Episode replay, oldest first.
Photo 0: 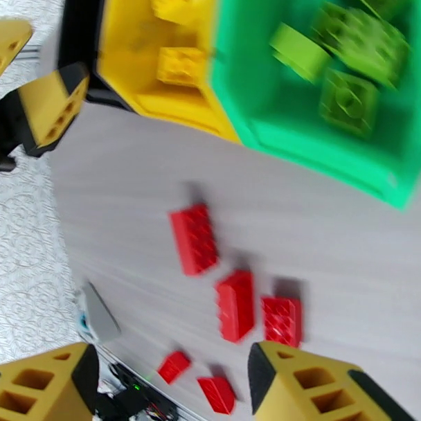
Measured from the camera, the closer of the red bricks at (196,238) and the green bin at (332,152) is the green bin.
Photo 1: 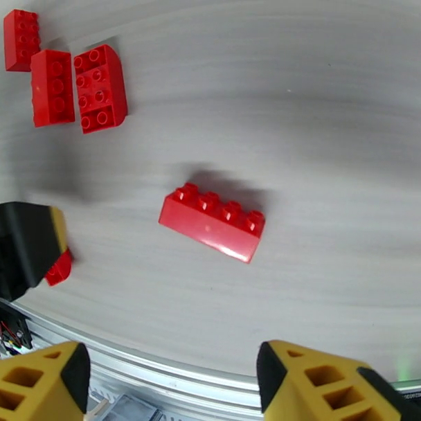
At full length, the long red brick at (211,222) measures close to 6.3cm.
